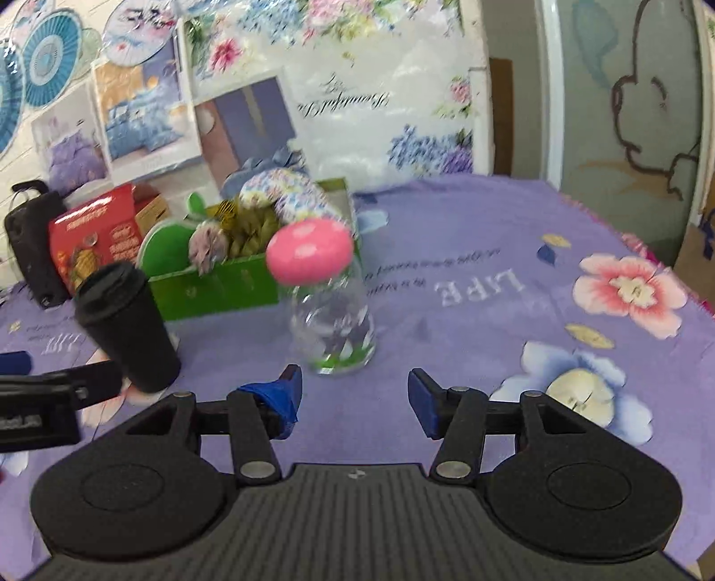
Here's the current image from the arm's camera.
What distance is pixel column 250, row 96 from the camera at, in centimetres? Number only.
44.1
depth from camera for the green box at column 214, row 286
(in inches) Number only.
14.1
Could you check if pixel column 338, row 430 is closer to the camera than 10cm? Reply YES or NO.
NO
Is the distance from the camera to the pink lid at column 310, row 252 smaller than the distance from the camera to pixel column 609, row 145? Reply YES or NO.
YES
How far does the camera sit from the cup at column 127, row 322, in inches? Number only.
9.3
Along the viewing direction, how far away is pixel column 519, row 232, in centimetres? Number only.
43.1
